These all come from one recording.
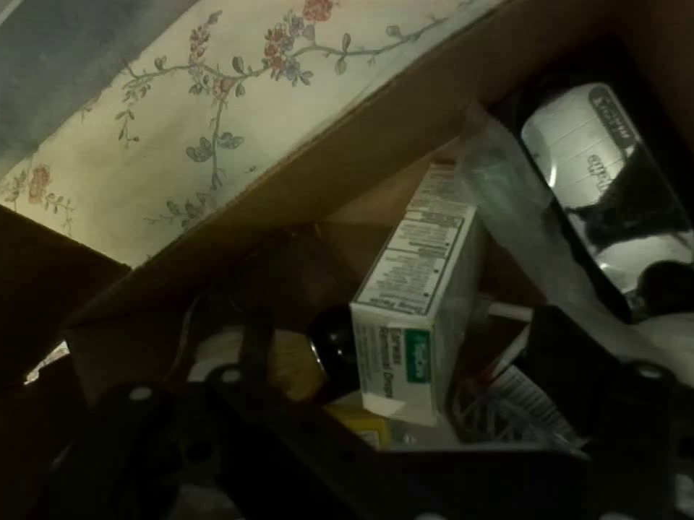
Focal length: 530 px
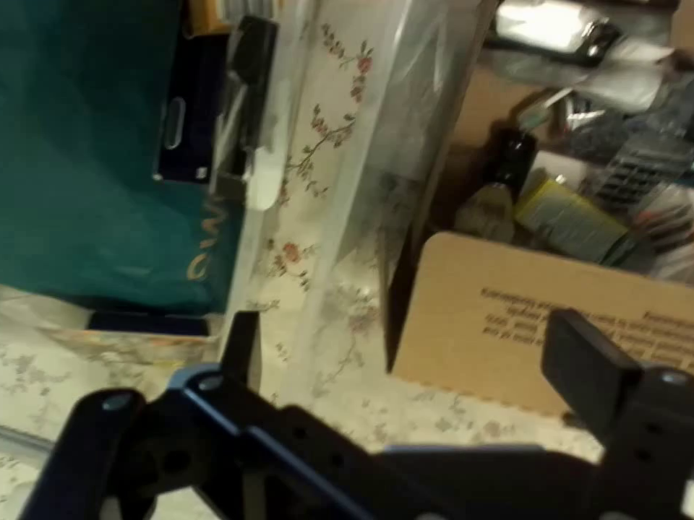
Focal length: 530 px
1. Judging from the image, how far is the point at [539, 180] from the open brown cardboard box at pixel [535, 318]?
19.9 cm.
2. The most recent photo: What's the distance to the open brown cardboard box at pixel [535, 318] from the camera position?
34.4 cm.
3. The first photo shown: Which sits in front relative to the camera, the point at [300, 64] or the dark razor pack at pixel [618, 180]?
The dark razor pack at pixel [618, 180].
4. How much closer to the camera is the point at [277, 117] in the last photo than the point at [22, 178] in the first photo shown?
6.8 cm.
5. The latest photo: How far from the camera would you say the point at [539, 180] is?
49.9 cm.
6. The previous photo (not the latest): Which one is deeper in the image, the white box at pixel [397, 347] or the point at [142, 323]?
The point at [142, 323].
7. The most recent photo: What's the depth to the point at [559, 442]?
65.5 cm.
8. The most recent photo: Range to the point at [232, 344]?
13.0 cm.
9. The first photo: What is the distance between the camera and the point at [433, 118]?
20.6 cm.
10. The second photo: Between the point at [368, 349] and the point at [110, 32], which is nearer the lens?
The point at [110, 32].
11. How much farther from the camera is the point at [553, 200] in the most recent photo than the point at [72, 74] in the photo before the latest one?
18.0 cm.
